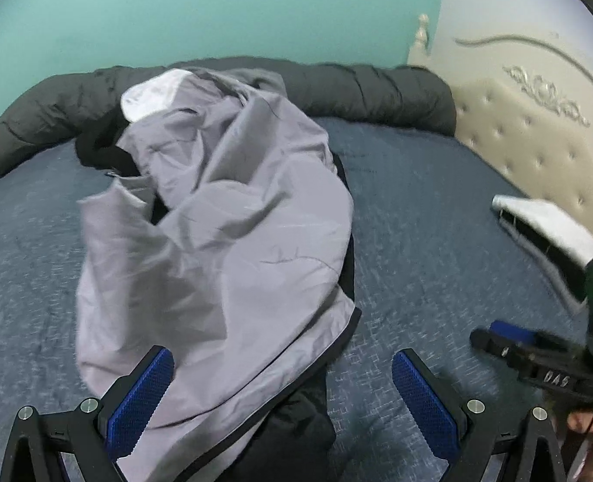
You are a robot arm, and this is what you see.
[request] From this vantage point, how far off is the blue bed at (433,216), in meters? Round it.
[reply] ~0.49 m.
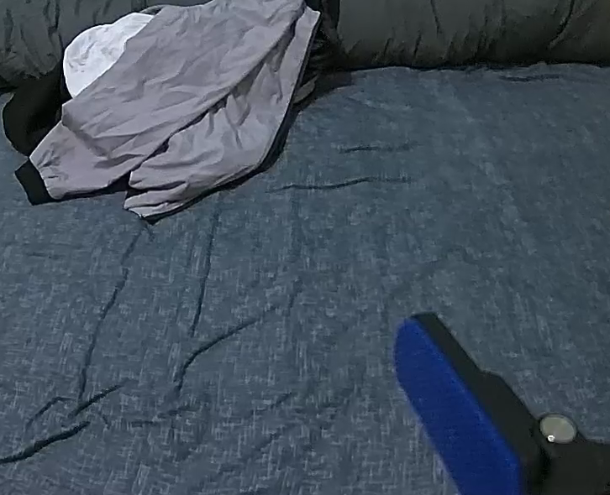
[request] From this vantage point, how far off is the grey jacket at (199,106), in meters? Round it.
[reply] ~0.78 m.
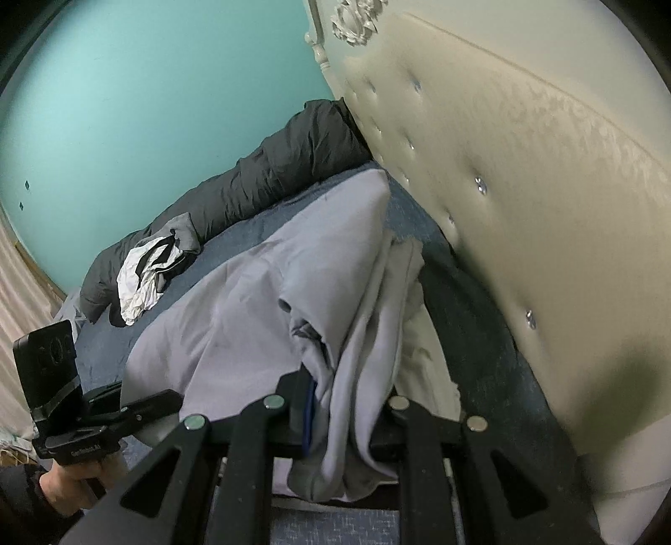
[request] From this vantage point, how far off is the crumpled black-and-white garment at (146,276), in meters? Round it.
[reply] ~0.79 m.
